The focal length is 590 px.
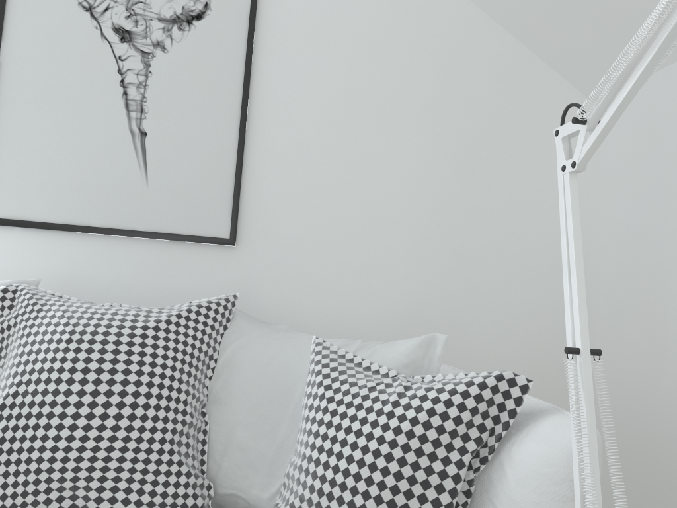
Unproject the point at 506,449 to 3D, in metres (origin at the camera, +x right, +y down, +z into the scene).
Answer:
(0.26, 0.30, 0.89)

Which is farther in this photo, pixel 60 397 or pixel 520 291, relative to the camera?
pixel 520 291

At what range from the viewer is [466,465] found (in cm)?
88

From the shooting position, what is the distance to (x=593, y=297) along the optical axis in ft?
6.21

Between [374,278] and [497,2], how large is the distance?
0.95 meters

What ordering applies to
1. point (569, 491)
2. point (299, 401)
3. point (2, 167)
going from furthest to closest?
point (2, 167), point (299, 401), point (569, 491)

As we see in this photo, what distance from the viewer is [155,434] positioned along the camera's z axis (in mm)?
1115

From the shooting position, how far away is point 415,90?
187 centimetres

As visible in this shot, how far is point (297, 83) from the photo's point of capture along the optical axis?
1.81m

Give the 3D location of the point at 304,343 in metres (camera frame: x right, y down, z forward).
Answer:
(-0.08, 0.20, 1.32)

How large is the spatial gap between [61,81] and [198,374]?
1003mm

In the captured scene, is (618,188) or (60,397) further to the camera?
(618,188)

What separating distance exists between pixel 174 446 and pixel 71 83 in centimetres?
112

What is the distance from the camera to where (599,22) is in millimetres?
1661

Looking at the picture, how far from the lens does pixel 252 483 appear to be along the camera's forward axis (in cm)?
119

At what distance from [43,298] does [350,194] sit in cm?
91

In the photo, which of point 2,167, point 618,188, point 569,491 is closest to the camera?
point 569,491

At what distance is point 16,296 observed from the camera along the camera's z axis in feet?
4.29

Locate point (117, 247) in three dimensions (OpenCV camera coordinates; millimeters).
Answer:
(-638, -20, 1692)

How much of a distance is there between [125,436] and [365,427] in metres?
0.47

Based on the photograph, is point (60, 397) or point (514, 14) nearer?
point (60, 397)

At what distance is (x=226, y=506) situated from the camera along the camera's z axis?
123 cm

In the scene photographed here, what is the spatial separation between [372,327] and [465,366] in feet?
1.07
